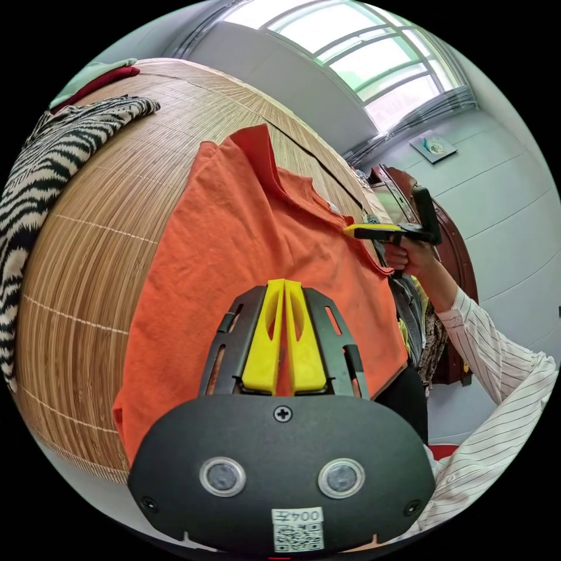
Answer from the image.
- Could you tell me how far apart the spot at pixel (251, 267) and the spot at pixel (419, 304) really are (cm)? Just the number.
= 71.8
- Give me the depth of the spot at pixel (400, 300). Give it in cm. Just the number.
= 54.1
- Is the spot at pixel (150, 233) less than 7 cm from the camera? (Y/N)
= N.
